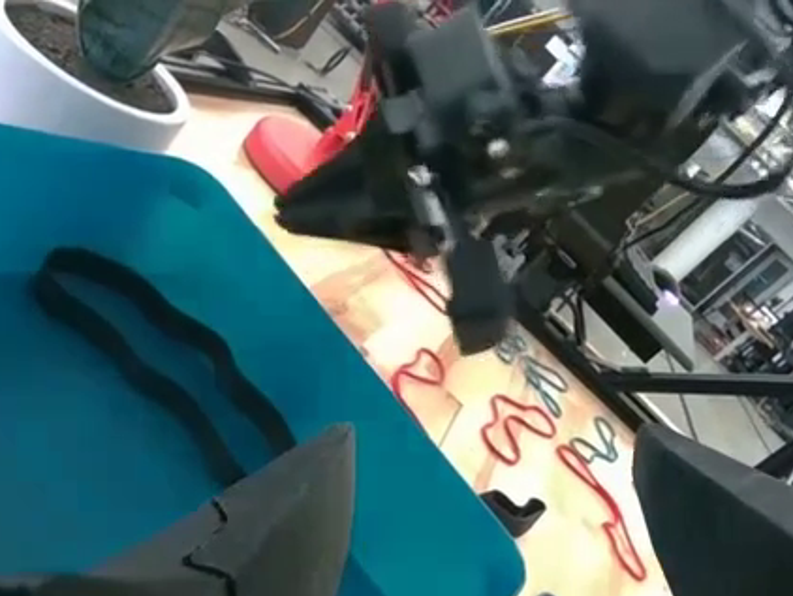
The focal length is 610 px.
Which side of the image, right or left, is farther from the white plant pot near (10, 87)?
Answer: right
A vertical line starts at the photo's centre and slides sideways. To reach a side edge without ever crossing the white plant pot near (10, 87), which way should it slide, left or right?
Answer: right
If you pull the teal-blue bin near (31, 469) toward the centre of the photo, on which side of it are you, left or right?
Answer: right
